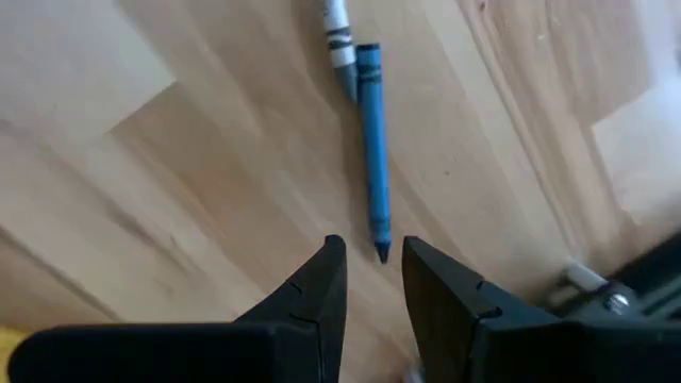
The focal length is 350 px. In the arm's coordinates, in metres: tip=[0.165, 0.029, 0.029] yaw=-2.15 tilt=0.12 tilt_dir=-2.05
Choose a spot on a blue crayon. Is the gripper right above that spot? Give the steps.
Blue crayon: pixel (372, 149)
Where the gripper would land: (359, 200)
Gap right in the picture ~ 0.004 m
Gap up in the picture ~ 0.024 m
Picture right, in the arm's axes = (cos(yaw), sin(yaw)) = (cos(-2.15), sin(-2.15)) = (-0.547, -0.837)
Picture up, in the arm's axes = (-sin(yaw), cos(yaw)) = (0.837, -0.547)
Move = gap right * picture right + gap up * picture up = 0.004 * (-0.547, -0.837) + 0.024 * (0.837, -0.547) = (0.018, -0.016) m
New position = tip + move = (0.165, 0.029) + (0.018, -0.016) = (0.183, 0.013) m
Length of the move = sqrt(0.018**2 + (-0.016)**2) = 0.024 m
Lined up (within 0.02 m)? 0.024 >= 0.02, so no
